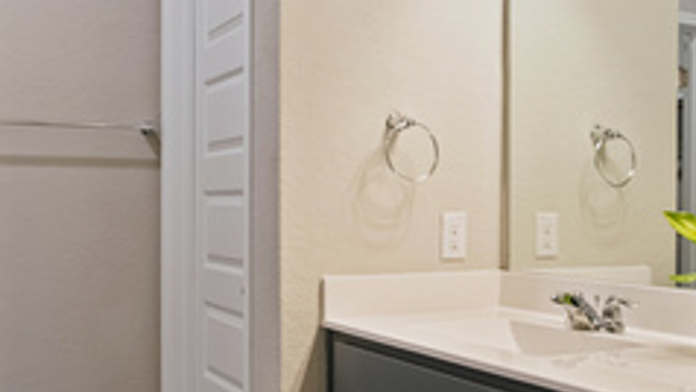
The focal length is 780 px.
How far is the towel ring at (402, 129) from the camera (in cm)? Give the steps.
Endpoints: (408, 115), (408, 183)
Physical size ≈ 16.8 cm
Apparent size = 183 - 115 = 68 px
Distance = focal length * physical size / apparent size = 780 * 16.8 / 68 = 192.7 cm
